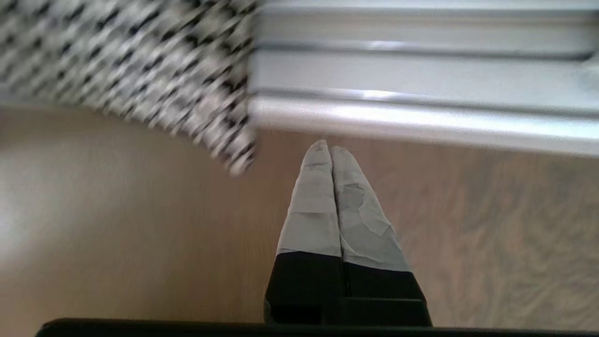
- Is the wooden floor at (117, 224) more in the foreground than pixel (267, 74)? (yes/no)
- No.
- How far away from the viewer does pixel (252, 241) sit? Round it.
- 41 centimetres, roughly.
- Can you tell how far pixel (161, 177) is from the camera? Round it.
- Depth: 41 centimetres.
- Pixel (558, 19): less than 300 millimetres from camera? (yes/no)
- Yes.
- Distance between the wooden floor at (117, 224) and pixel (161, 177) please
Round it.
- Looks like 12 centimetres.
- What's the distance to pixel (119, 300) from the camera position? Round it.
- Its depth is about 51 centimetres.
